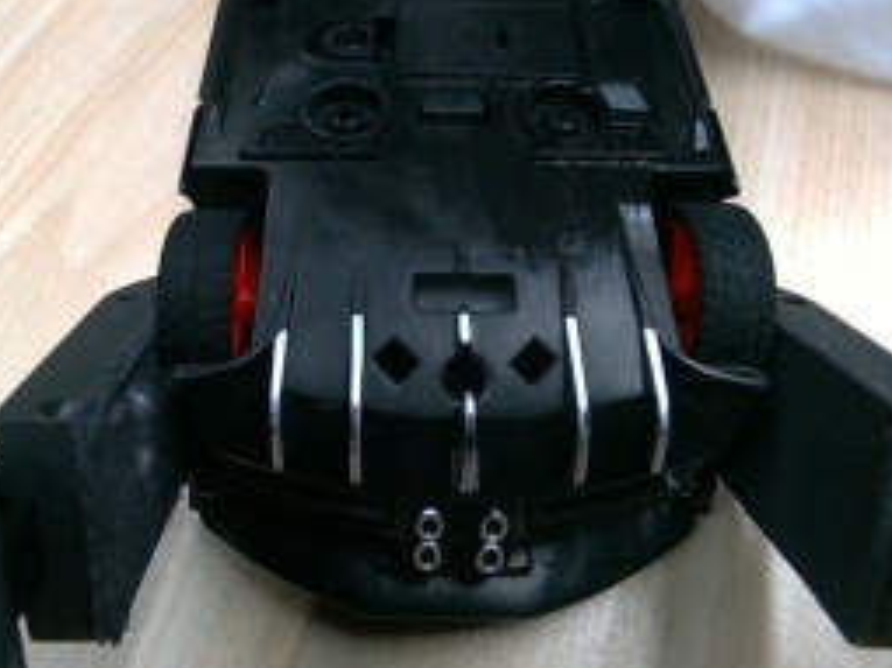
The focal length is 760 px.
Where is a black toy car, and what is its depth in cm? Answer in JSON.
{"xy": [466, 278], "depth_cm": 7.6}
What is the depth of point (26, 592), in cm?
6.3
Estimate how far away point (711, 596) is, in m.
0.096
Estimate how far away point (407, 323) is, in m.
0.073
